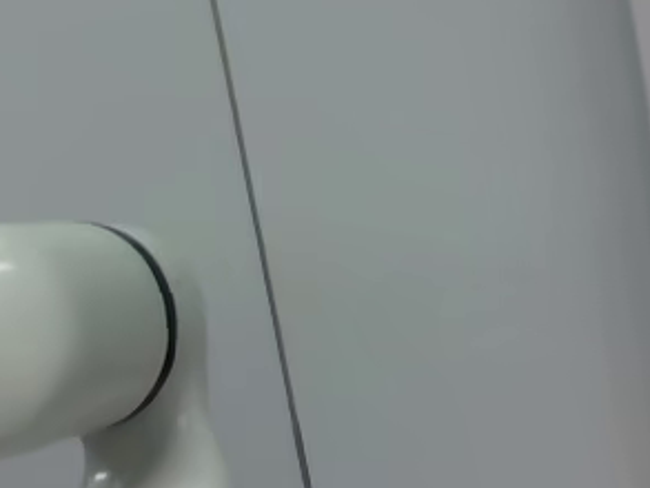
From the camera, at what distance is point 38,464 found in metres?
0.852

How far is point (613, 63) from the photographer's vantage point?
89.7cm

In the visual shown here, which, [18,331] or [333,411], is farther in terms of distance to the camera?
[333,411]

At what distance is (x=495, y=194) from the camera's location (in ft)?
2.920

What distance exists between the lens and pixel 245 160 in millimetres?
864

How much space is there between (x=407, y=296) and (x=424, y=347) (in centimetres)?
3.5

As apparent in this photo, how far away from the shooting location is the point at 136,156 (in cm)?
85.2

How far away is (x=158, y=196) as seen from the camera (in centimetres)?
85.5

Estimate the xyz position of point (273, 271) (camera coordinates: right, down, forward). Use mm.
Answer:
(-33, 18, 871)

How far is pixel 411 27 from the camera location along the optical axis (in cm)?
87.6

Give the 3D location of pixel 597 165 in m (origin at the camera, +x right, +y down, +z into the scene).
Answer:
(0.176, -0.051, 0.899)

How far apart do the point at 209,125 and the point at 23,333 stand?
498 mm

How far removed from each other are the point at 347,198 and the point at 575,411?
20.6cm

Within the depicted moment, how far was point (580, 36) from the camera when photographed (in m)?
0.893

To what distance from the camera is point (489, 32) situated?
2.900ft

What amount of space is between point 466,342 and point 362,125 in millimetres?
158

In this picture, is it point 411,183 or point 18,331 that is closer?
point 18,331

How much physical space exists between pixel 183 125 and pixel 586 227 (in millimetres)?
272

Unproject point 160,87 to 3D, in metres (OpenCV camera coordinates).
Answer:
(-0.105, -0.100, 0.852)

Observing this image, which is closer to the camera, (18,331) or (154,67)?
(18,331)

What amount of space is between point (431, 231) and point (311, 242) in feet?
0.258
